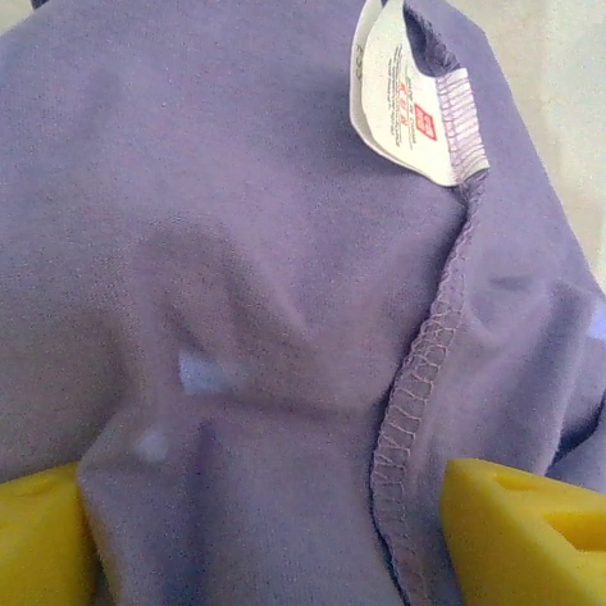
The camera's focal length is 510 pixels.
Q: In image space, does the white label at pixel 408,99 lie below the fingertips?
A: No.
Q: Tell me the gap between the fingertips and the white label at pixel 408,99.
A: That's about 7.9 centimetres.
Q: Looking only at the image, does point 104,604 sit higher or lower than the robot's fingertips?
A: Point 104,604 is lower in the image.
